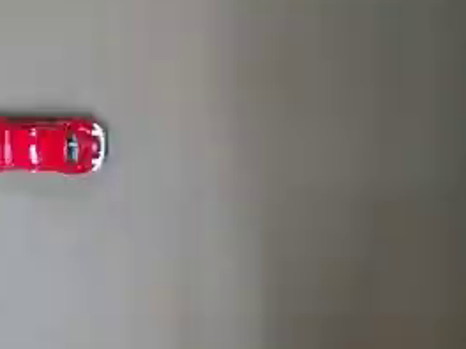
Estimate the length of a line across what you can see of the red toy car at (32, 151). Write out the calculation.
Real size ≈ 4.0 cm
Endpoints: (32, 169), (33, 120)
Size in the image = √((33 - 32)² + (169 - 120)²) = 49 px
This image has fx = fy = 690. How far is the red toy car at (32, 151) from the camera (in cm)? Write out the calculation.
Distance = focal length × real size / size in the image = 690 × 4.0 / 49 = 56.3 cm
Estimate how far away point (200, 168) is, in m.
0.58
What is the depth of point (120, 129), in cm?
57.4
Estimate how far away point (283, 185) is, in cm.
57.9
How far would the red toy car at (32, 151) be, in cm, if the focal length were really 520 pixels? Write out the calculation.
Distance = focal length × real size / size in the image = 520 × 4.0 / 49 = 42.4 cm
